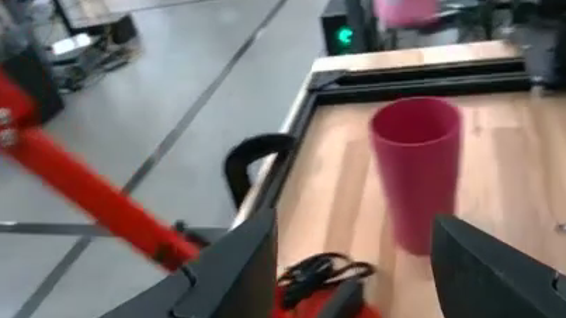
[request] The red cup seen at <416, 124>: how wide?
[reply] 6.1 centimetres
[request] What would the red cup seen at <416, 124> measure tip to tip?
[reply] 14.2 centimetres
